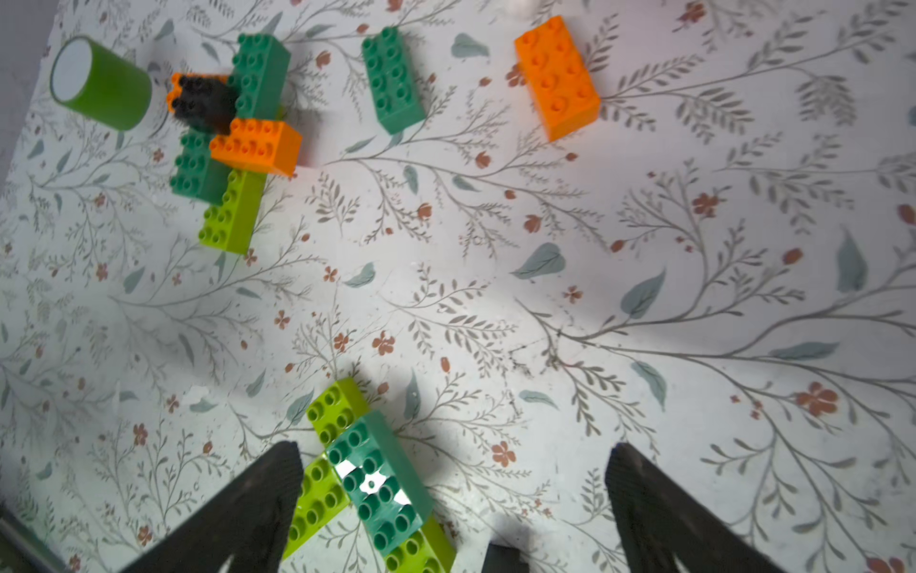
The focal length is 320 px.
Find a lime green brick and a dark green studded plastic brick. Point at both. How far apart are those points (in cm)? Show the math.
Lime green brick: at (338, 407), depth ≈ 21.6 cm
Dark green studded plastic brick: at (396, 98), depth ≈ 22.9 cm
Difference across the image ≈ 20.4 cm
Depth difference = 22.9 - 21.6 = 1.3 cm
Total distance = √(difference across the image² + depth difference²) = √(20.4² + 1.3²) = 20.4 cm
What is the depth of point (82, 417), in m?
0.316
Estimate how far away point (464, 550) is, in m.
0.202
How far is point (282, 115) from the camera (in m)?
0.288
